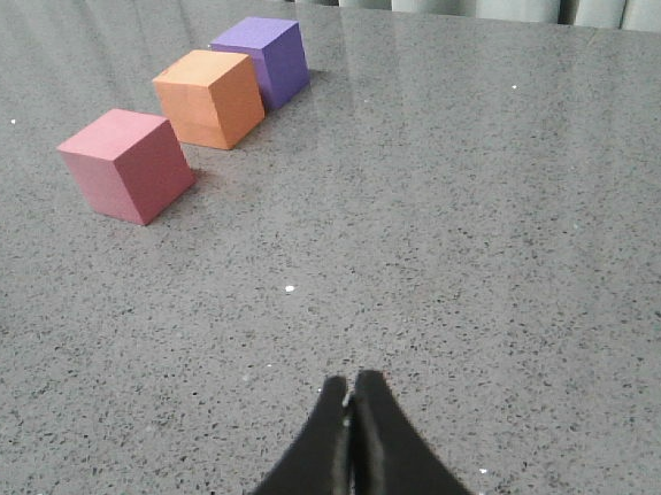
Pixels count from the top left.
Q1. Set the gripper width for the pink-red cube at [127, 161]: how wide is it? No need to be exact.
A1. It's about 8 centimeters across.

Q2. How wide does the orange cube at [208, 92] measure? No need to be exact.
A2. Around 8 centimeters across.

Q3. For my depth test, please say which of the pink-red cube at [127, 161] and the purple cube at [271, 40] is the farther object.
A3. the purple cube

